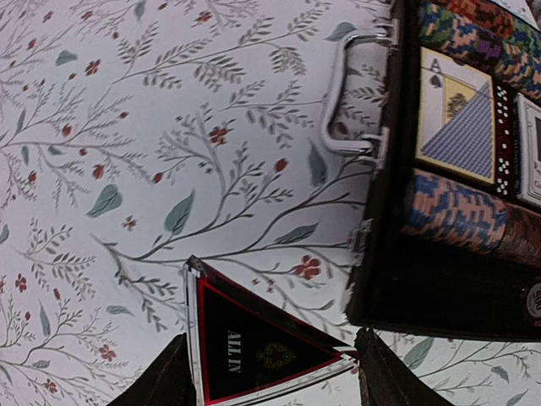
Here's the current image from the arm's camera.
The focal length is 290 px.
Is the spot at pixel column 445, row 363 in front of the spot at pixel column 266, row 349, as seen from the camera?
Answer: No.
Estimate how far from the lens the spot at pixel column 367, row 135 is. [cm]
Answer: The camera is 16.4cm from the spot at pixel column 367, row 135.
which is deeper the spot at pixel column 175, row 301 or the spot at pixel column 488, row 198
Answer: It's the spot at pixel column 175, row 301.
Quick one: depth of the spot at pixel column 141, row 166 in cm?
Answer: About 18.9cm from the camera.
distance from camera to the spot at pixel column 370, row 24 in cm?
Answer: I'd say 20.2cm.
Distance, the spot at pixel column 445, row 363 to the spot at pixel column 367, row 135 in cm?
Answer: About 17.7cm, straight-line.
